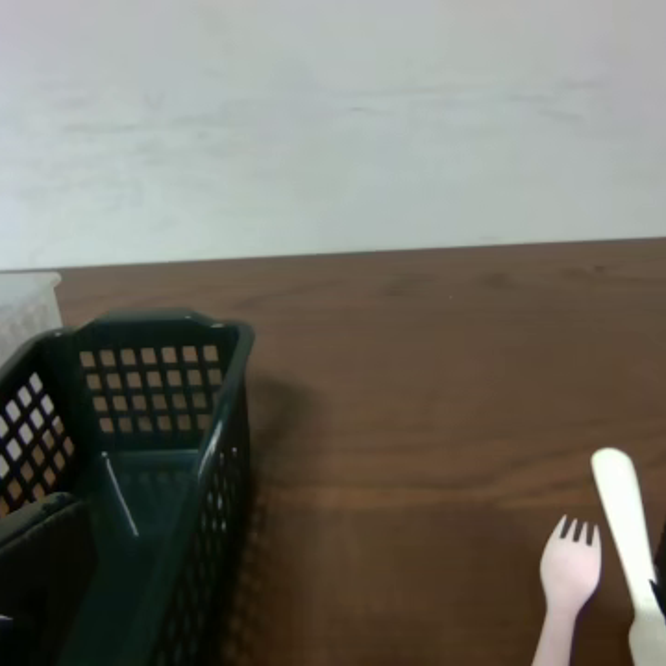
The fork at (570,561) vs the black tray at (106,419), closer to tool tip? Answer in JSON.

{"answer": "fork"}

